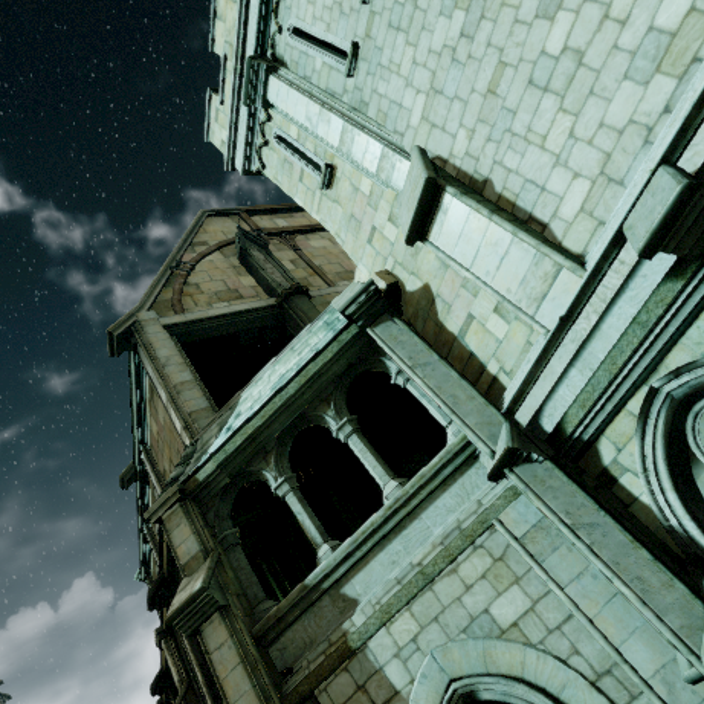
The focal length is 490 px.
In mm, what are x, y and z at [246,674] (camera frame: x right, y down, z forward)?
(-1376, 4163, 6412)

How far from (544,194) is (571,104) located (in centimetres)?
94

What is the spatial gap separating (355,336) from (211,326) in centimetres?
633

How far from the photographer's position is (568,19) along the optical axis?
4993 millimetres

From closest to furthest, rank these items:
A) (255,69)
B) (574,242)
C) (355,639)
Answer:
(574,242) < (355,639) < (255,69)

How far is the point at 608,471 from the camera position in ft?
18.9

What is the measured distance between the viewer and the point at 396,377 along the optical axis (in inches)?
313

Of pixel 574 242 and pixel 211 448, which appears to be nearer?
pixel 574 242

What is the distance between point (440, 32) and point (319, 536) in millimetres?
7307

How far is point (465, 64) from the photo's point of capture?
6.18 m

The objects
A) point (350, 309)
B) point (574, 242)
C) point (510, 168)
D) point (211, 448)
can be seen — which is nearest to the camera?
point (574, 242)

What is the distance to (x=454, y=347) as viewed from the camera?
726cm

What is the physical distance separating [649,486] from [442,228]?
384 centimetres

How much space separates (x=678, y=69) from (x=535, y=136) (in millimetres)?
1484

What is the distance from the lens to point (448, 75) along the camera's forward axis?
644 centimetres

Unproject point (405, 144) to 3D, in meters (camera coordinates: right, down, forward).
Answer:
(0.80, -3.16, 7.35)

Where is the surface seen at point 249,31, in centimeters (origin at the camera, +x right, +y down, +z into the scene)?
(-213, -665, 989)

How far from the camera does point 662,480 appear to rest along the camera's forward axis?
5.38m

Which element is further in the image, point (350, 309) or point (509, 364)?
point (350, 309)

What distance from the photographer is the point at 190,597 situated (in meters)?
6.76

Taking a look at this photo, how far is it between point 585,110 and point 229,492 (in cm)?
745

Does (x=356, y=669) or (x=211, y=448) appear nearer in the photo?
(x=356, y=669)

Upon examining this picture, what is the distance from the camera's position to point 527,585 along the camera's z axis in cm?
585
